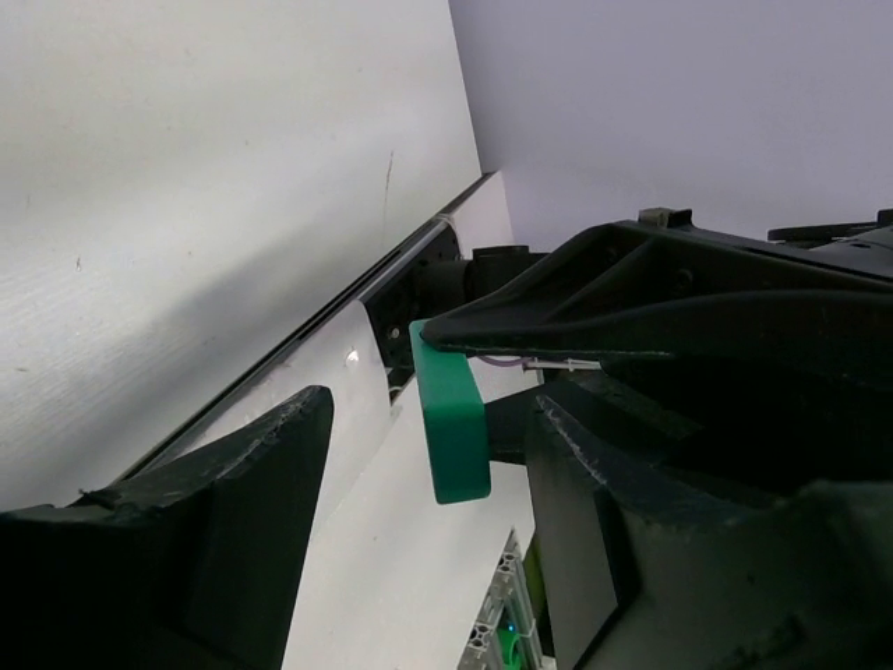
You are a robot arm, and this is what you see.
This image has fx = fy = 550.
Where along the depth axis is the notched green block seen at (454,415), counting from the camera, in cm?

13.3 cm

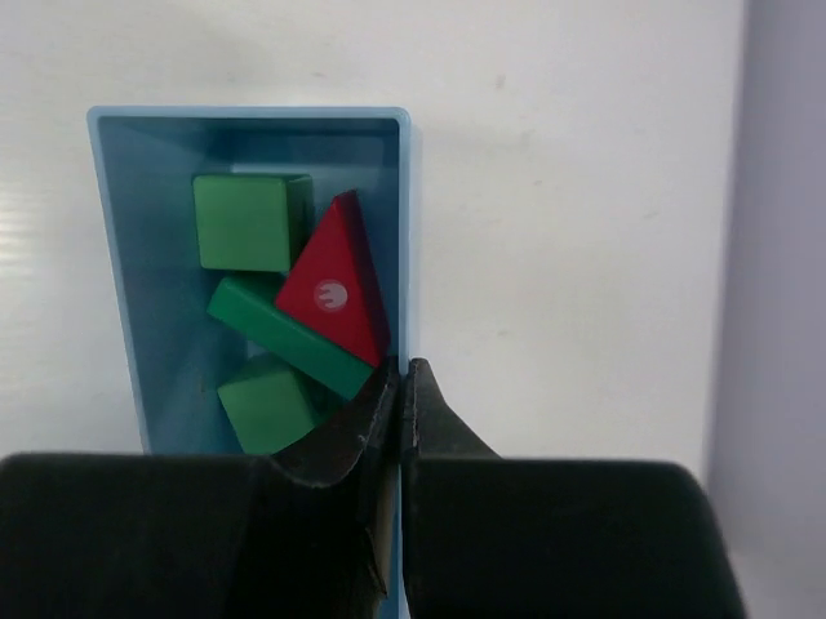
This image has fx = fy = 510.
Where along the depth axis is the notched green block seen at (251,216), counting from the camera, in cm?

14.1 cm

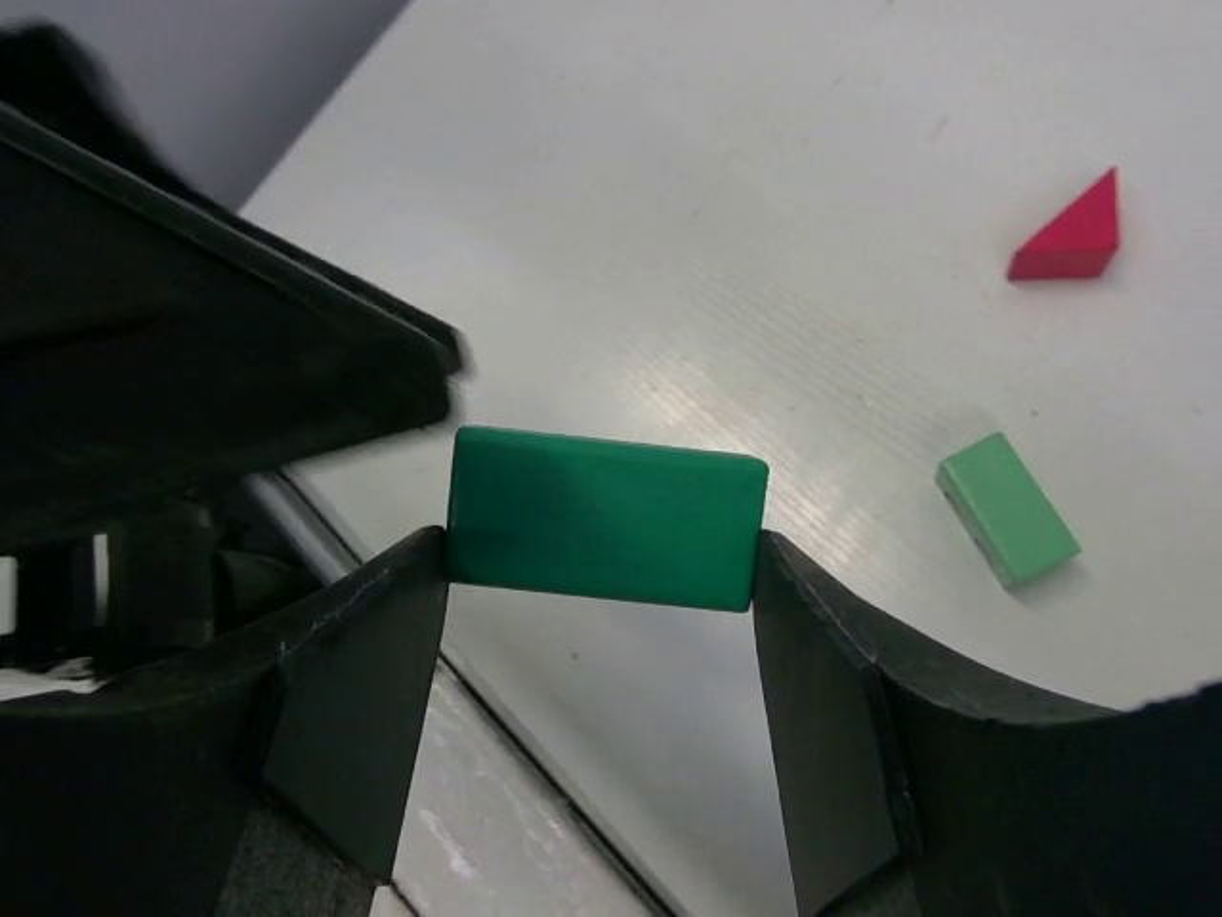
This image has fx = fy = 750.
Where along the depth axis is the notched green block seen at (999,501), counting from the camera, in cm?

31.4 cm

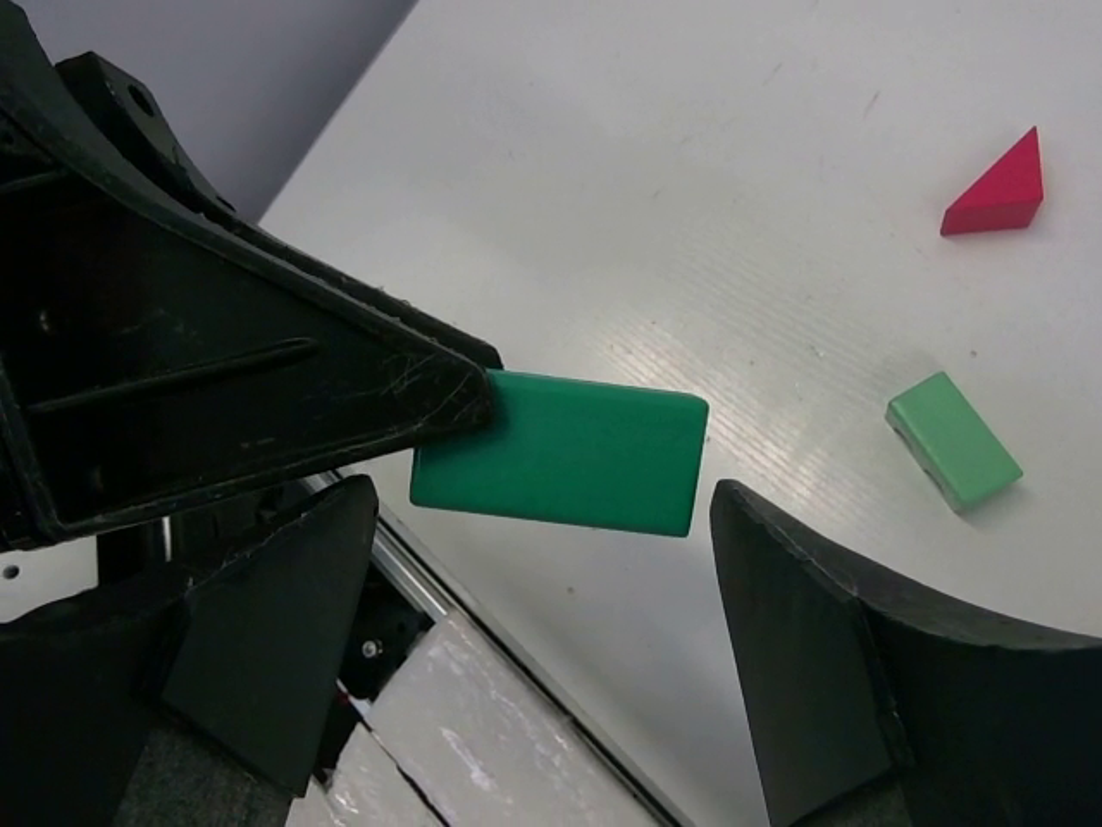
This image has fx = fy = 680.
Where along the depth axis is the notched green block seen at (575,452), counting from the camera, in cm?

13.9 cm

